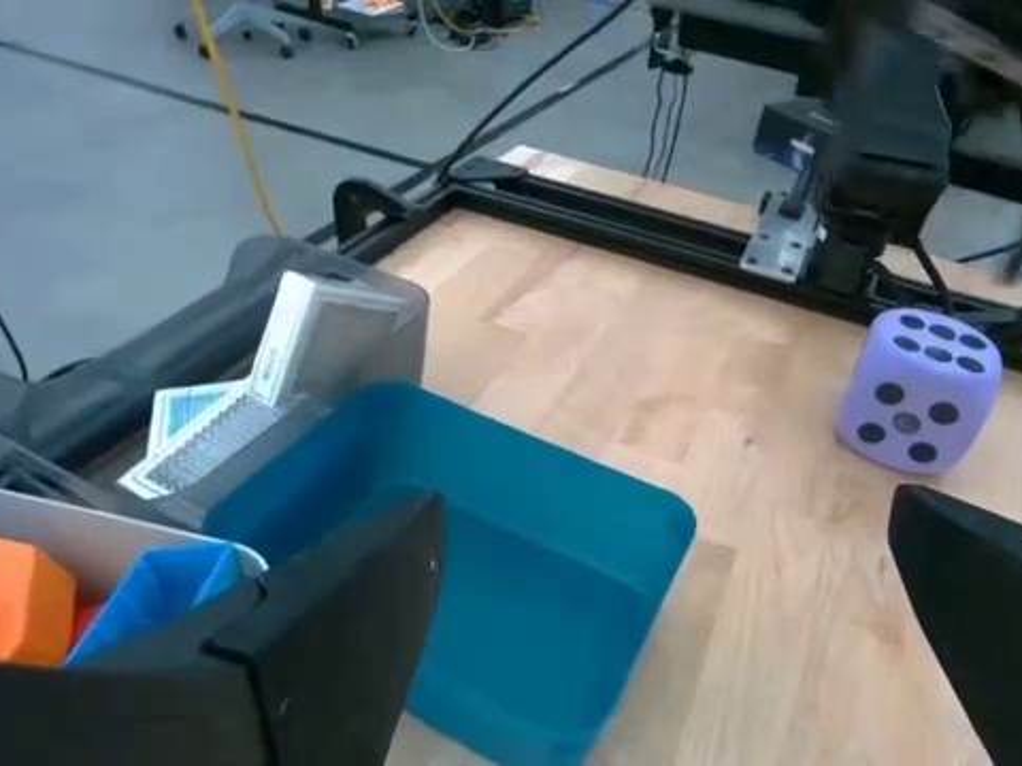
Does the purple die at column 918, row 384 fit in 6 cm of space side to side?
=> No.
